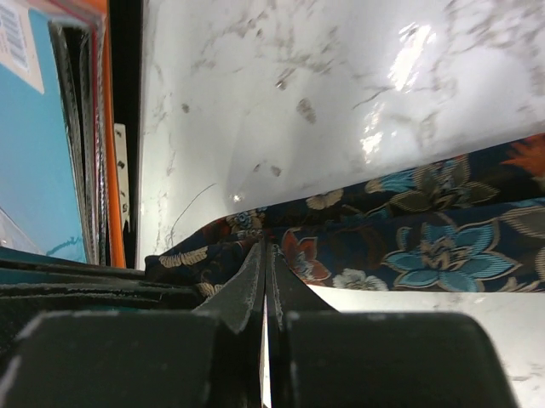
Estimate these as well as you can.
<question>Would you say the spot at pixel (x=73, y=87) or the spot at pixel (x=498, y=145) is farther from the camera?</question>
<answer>spot at pixel (x=73, y=87)</answer>
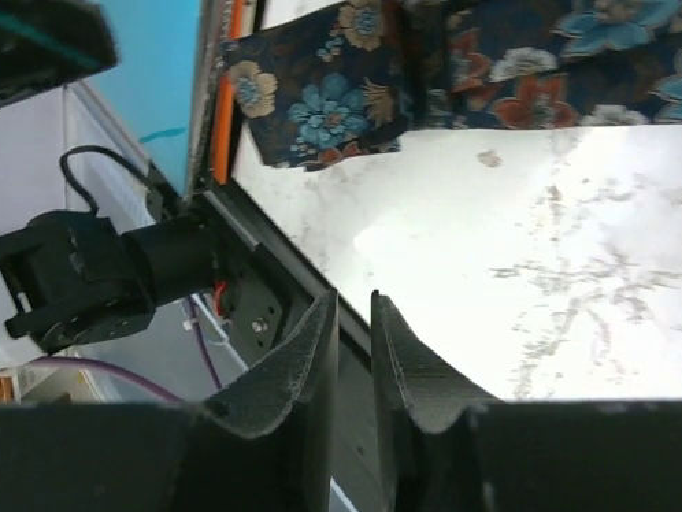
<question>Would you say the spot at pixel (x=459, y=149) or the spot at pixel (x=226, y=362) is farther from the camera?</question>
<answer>spot at pixel (x=226, y=362)</answer>
